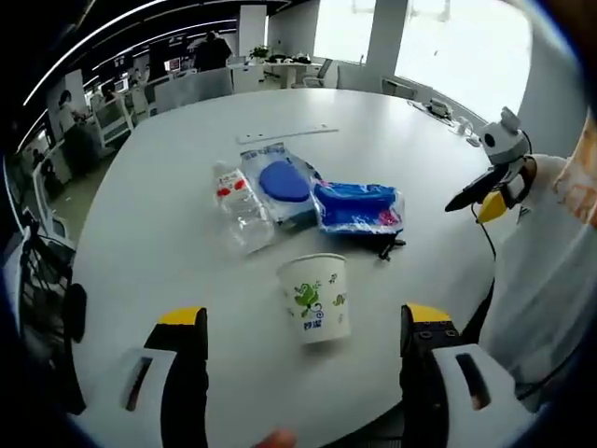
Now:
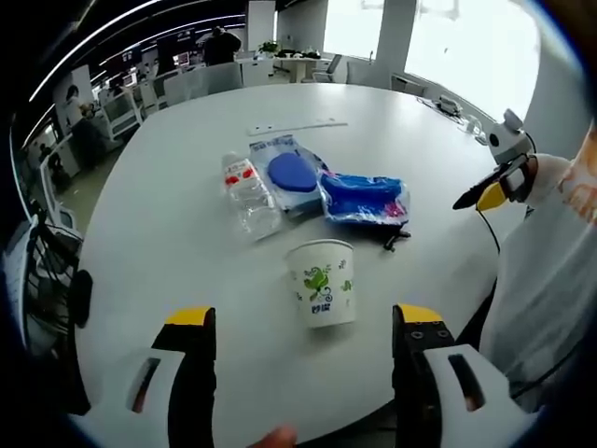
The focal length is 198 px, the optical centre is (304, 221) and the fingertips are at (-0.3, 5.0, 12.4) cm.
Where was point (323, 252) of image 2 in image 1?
[313, 267]
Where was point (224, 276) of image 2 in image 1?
[217, 290]
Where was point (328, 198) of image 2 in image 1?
[322, 209]
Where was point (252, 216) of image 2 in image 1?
[244, 228]
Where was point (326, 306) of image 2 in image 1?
[318, 323]
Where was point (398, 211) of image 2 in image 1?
[393, 219]
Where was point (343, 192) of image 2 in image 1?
[337, 202]
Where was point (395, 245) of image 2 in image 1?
[390, 253]
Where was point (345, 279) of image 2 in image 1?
[337, 293]
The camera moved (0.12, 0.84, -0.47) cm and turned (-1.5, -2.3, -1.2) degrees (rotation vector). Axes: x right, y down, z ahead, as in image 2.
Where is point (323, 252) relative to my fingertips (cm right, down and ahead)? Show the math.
In image 1: (313, 267)
Lens distortion: small
Without the rotation = (313, 267) rotated by (1.5, 2.3, 1.2) degrees = (320, 262)
Disparity in y = 262 - 252 = 10 px
Pixels from centre = 262 - 221 = 41 px
Depth = (focal length * move down - pixels from centre * move ahead) / disparity = (198 * 0.84 - 41 * (-0.47)) / 10 = (166.32 - (-19.27)) / 10 = 185.59 / 10 = 18.6 cm
Right of the camera = (x - centre x) * depth / focal length = (323 - 304) * 18.6 / 198 = 1.8 cm
Down from the camera = (y - centre y) * depth / focal length = (252 - 221) * 18.6 / 198 = 2.9 cm
From the fingertips = (right, down, depth) - fingertips = (1.8, 2.9, 18.6) - (-0.3, 5.0, 12.4) = (2.1, -2.1, 6.2) cm
Between the fingers? no
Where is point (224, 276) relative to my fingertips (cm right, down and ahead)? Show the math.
In image 1: (217, 290)
Lens distortion: too large to triangulate
Estimated depth: about 22.3 cm
Right of the camera: about -9.9 cm
Down from the camera: about 6.8 cm
From the fingertips = (right, down, depth) - fingertips = (-9.9, 6.8, 22.3) - (-0.3, 5.0, 12.4) = (-9.6, 1.8, 9.9) cm
Between the fingers? no
